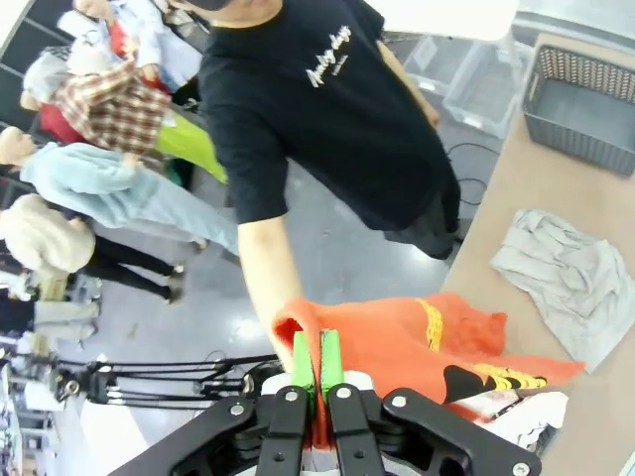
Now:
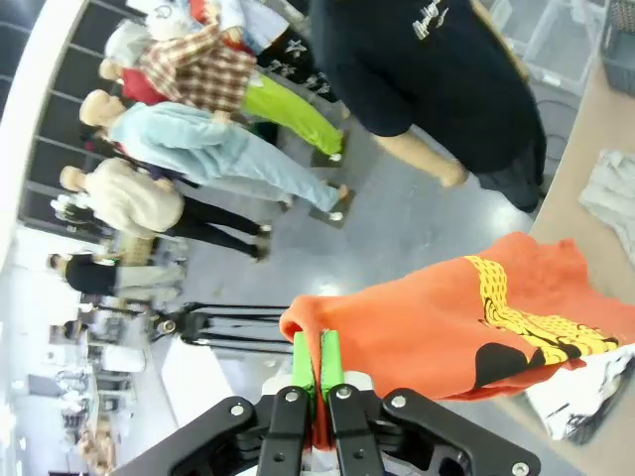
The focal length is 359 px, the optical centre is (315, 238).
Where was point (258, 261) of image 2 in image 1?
[171, 302]
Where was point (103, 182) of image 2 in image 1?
[18, 220]
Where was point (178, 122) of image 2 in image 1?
[87, 166]
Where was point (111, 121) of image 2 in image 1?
[23, 160]
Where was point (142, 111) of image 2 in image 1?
[53, 152]
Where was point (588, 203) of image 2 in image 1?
[502, 268]
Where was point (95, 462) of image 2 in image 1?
out of view
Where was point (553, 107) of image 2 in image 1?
[472, 150]
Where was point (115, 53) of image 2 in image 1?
[33, 85]
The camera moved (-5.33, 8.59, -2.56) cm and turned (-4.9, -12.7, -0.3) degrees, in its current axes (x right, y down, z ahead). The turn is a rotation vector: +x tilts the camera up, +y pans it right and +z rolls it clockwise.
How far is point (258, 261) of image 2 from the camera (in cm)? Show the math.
Match in image 1: (171, 302)
Lens distortion: too large to triangulate
Depth ~ 304.2 cm
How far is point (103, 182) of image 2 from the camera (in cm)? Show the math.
Match in image 1: (18, 220)
Lens distortion: too large to triangulate
Depth ~ 210.1 cm
